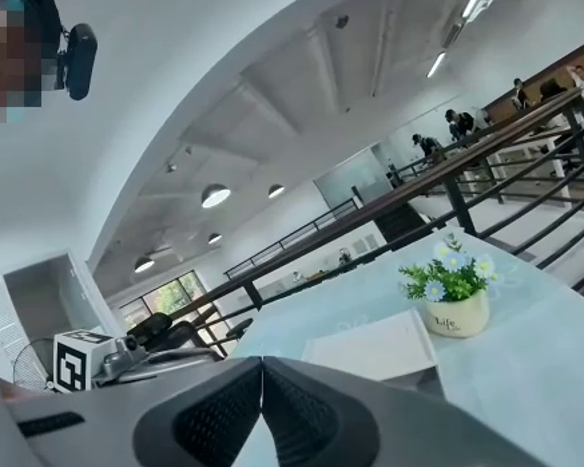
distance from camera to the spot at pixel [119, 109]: 46.8 inches
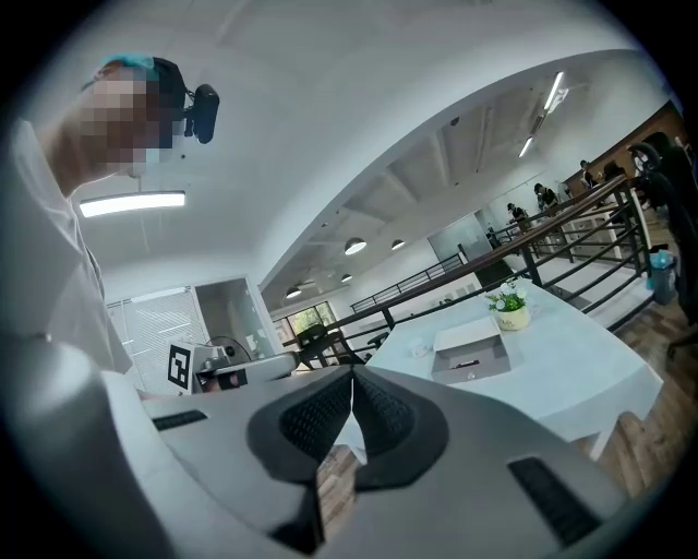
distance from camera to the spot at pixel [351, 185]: 59.1 inches
